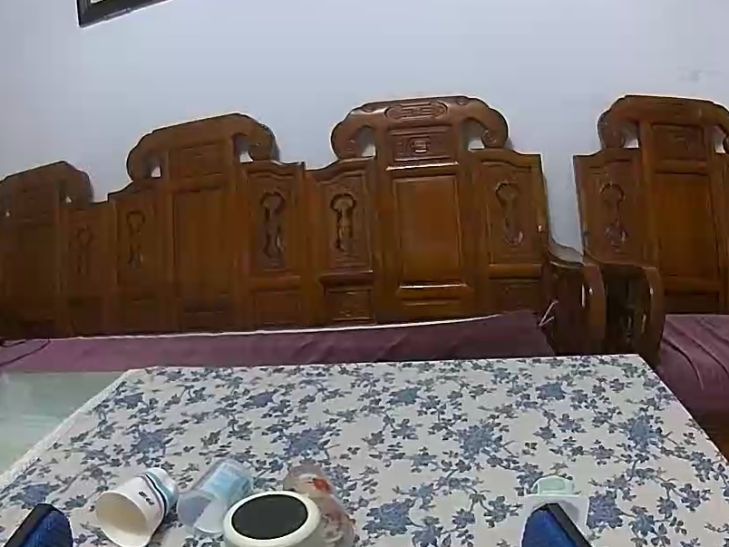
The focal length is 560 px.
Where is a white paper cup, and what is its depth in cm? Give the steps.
Location: (131, 512)
Edge pixels: (116, 485), (158, 527)
Apparent span = sqrt((158 - 116)^2 + (527 - 485)^2) = 59 px
Actual span: about 6.1 cm
Distance = focal length * actual span / apparent span = 560 * 6.1 / 59 = 57.9 cm
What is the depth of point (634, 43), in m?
1.267
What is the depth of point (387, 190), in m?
1.574
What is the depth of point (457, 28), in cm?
141.0
